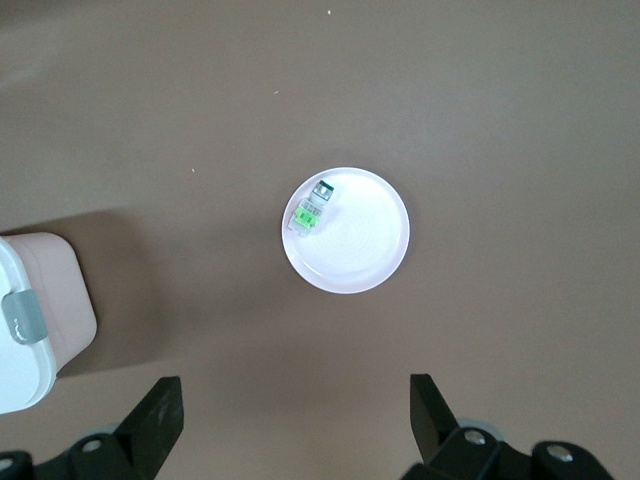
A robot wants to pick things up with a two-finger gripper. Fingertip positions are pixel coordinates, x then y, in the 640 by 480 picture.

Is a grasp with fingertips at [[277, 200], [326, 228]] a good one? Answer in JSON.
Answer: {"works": true}

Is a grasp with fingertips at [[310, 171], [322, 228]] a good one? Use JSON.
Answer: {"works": true}

